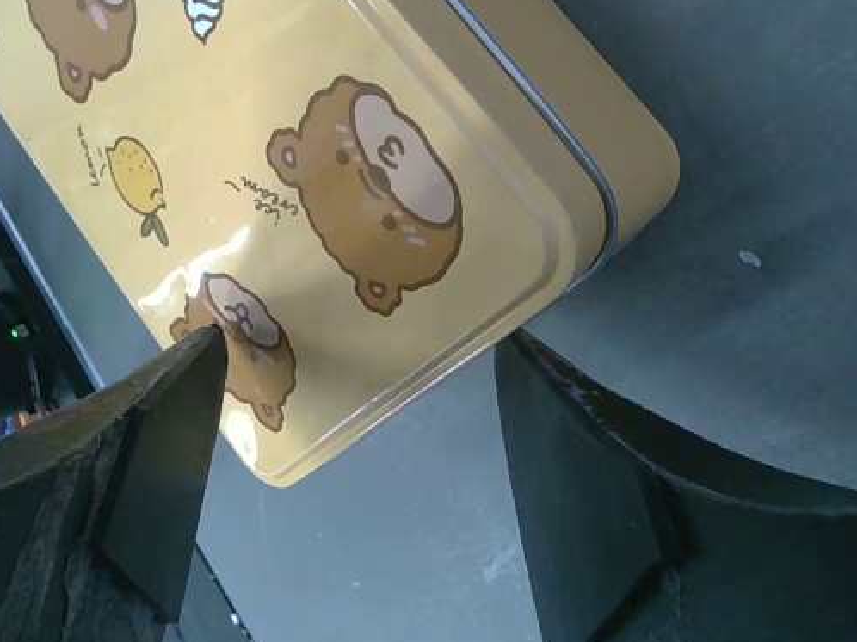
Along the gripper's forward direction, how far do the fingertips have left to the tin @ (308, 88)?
14 mm
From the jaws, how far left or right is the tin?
left by 8 mm
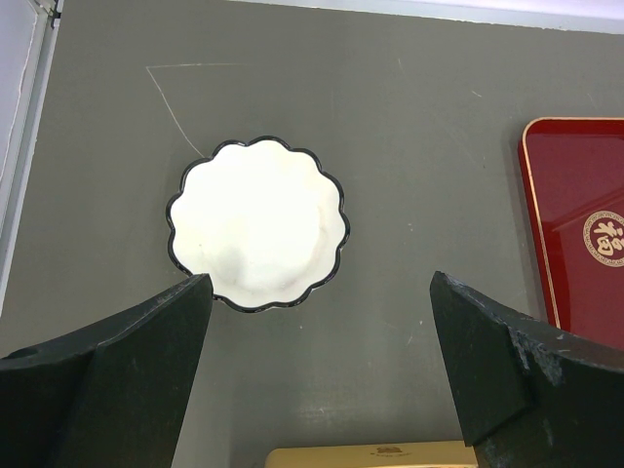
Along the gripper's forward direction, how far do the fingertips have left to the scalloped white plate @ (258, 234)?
127 mm
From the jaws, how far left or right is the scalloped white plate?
left by 52 mm
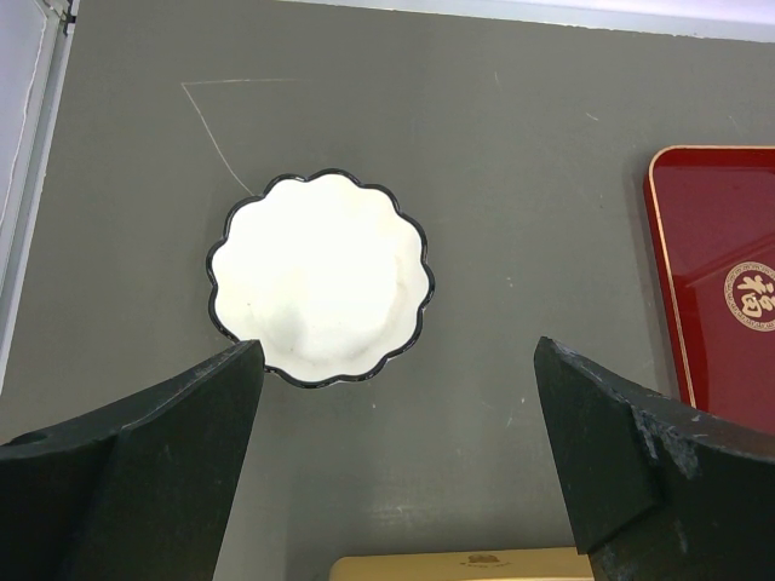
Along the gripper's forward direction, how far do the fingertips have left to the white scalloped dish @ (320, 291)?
127 mm
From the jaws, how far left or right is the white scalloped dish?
left by 52 mm
